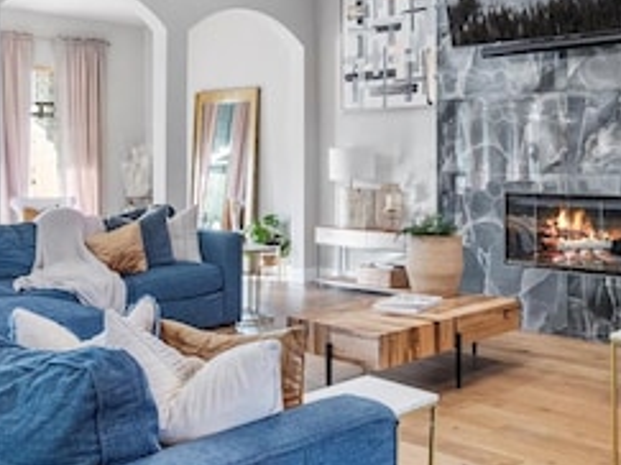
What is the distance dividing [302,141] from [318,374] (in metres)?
3.35

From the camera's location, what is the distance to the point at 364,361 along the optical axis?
153 inches

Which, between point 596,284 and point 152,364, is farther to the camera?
point 596,284

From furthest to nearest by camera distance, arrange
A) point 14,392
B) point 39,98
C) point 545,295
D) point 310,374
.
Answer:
point 39,98 > point 545,295 > point 310,374 > point 14,392

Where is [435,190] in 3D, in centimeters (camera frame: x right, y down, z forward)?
(103, -35, 655)

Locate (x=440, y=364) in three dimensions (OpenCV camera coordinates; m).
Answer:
(0.78, 0.76, 4.83)

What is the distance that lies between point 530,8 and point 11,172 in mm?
6660

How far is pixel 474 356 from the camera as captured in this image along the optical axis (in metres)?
4.87

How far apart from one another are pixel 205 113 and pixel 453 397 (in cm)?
601

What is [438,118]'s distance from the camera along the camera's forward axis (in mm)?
6129

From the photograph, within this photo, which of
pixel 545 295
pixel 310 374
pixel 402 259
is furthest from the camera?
pixel 402 259

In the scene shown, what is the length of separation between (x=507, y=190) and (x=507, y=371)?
5.11ft

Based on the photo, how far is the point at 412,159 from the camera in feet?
22.6

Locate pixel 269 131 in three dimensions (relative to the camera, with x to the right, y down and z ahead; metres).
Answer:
(-0.40, -1.09, 8.75)

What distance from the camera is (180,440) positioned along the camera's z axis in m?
1.65

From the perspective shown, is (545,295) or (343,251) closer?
(545,295)

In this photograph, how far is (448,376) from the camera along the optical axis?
4.55 m

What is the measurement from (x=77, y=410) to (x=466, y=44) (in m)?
4.85

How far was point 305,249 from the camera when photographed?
7839 mm

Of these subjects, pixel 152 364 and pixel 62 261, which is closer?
pixel 152 364

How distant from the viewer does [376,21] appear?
275 inches

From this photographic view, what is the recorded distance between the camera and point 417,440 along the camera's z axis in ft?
11.7

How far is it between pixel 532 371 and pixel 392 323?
1030 millimetres
